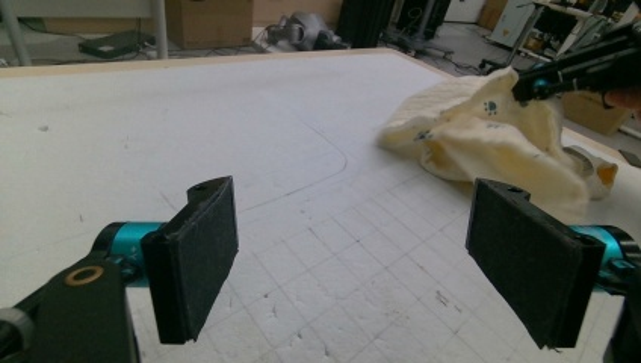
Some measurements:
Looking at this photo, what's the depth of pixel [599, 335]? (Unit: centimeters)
18.2 centimeters

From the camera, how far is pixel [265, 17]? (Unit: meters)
2.718 meters

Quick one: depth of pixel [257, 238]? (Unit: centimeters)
18.9 centimeters

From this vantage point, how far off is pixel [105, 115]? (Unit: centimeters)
25.7 centimeters

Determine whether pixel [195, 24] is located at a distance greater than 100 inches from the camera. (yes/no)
no

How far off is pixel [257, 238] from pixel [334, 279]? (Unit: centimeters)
5.0 centimeters

